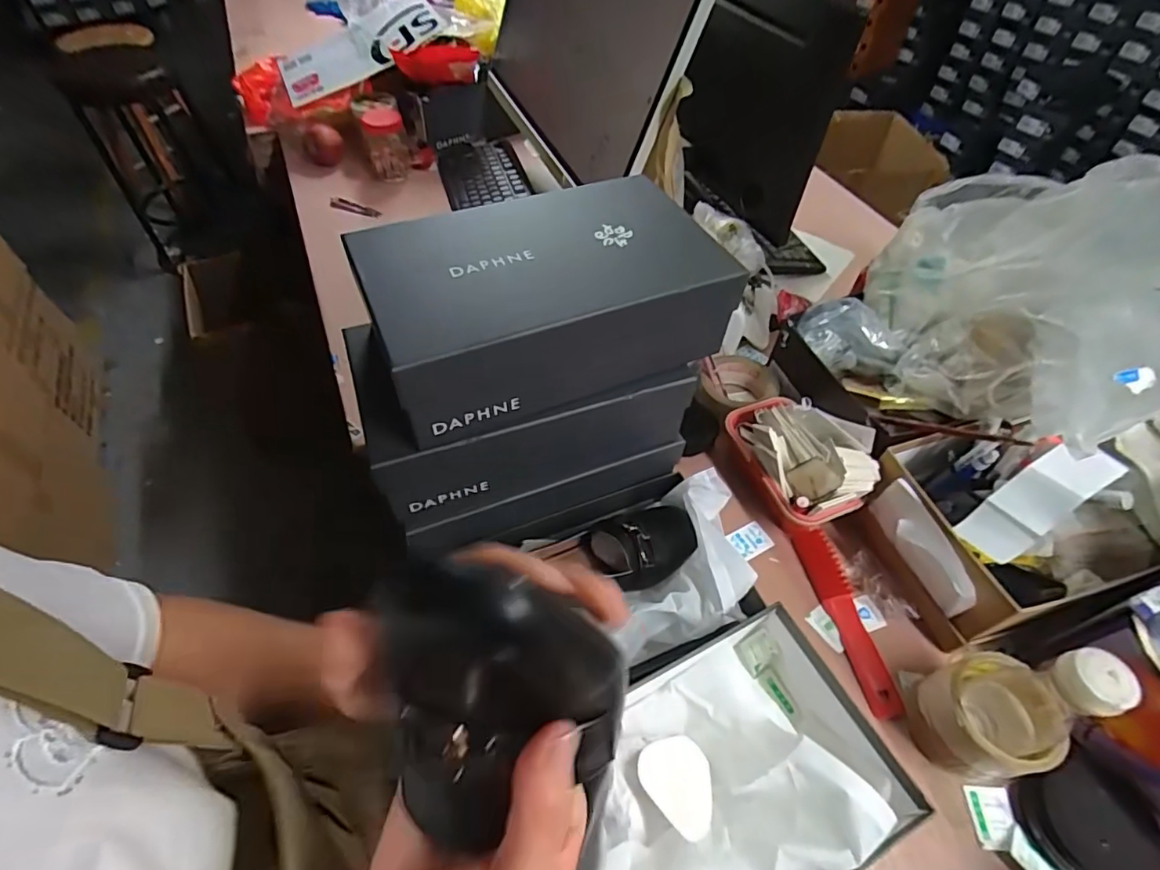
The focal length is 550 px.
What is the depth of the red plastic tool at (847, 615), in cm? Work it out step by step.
Edge pixels: (804, 529), (894, 719)
Real size parallel to the image plane ≈ 21.8 cm
Apparent size = √((894 − 804)² + (719 − 529)²) = 210 px
Depth = focal length × real size / apparent size = 550 × 21.8 / 210 = 57.1 cm
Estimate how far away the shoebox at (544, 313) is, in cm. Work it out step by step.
Edge pixels: (394, 390), (748, 272)
Real size parallel to the image plane ≈ 33.2 cm
Apparent size = √((748 − 394)² + (390 − 272)²) = 373 px
Depth = focal length × real size / apparent size = 550 × 33.2 / 373 = 49.0 cm
